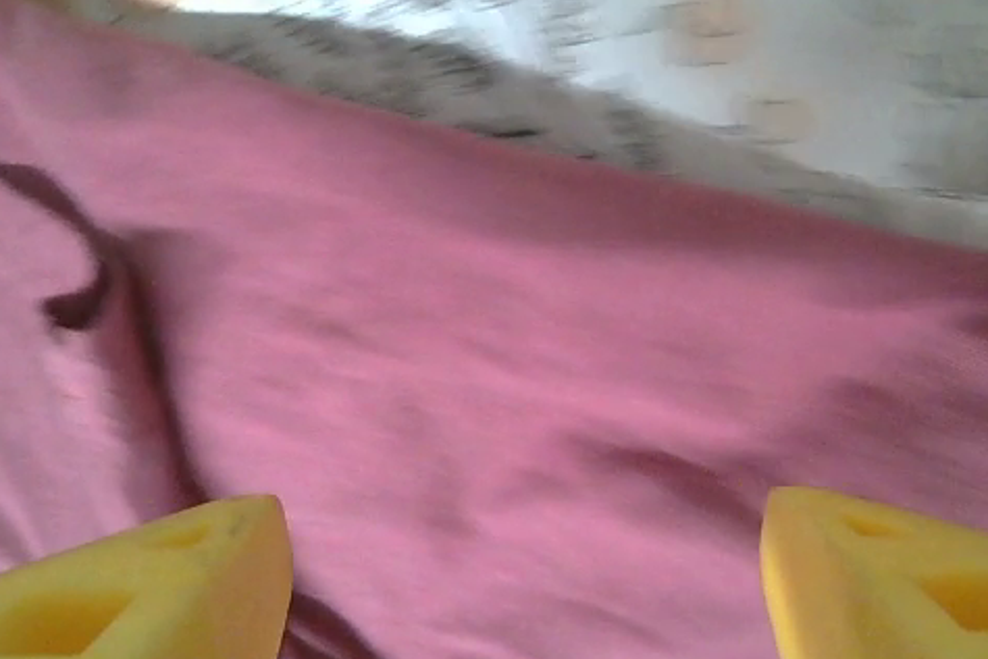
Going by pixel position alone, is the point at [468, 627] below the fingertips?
yes
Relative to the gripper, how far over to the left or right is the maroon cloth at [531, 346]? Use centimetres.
0.2 to the right
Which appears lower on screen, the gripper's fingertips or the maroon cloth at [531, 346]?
the gripper's fingertips
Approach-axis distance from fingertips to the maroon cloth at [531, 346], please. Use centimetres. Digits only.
5.4
